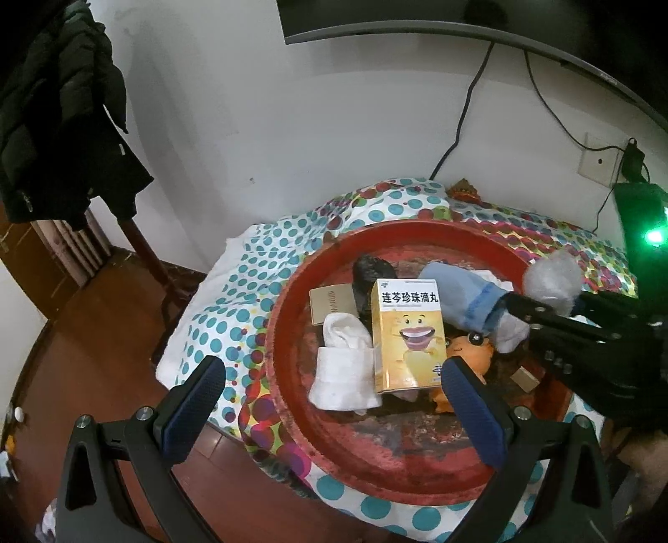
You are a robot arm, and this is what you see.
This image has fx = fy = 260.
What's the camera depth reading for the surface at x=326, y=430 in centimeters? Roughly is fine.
Estimated at 20 cm.

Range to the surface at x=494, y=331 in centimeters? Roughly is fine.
Depth: 21 cm.

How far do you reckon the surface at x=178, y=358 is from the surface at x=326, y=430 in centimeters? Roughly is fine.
About 37 cm, straight-line.

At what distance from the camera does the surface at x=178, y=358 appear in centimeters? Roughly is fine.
Maybe 43 cm.

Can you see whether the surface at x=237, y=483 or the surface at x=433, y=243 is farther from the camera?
Looks like the surface at x=237, y=483.

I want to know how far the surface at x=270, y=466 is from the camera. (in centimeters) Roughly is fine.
Roughly 28 cm from the viewpoint.

